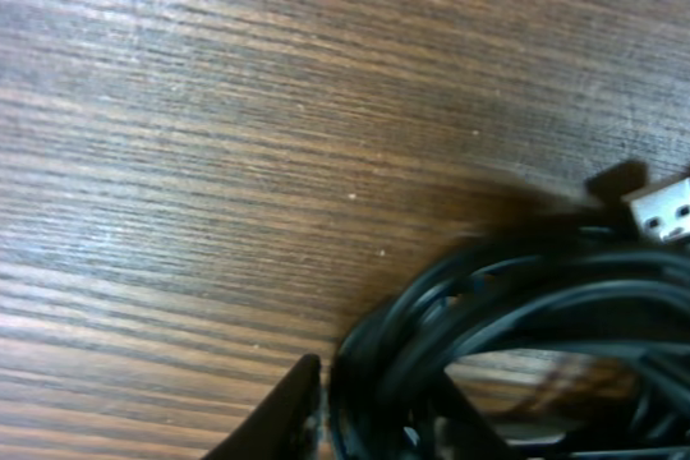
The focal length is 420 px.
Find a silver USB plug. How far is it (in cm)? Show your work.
Position in the image: (666, 206)
Endpoints: (656, 184), (674, 240)
Size in pixels = sqrt((674 - 656)**2 + (240 - 184)**2) = 59 px
Real size ~ 1.3 cm
Distance = focal length * real size / size in pixels = 420 * 1.3 / 59 = 9.3 cm
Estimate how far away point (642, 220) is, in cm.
8.8
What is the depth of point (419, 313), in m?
0.09
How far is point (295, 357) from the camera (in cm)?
10.7
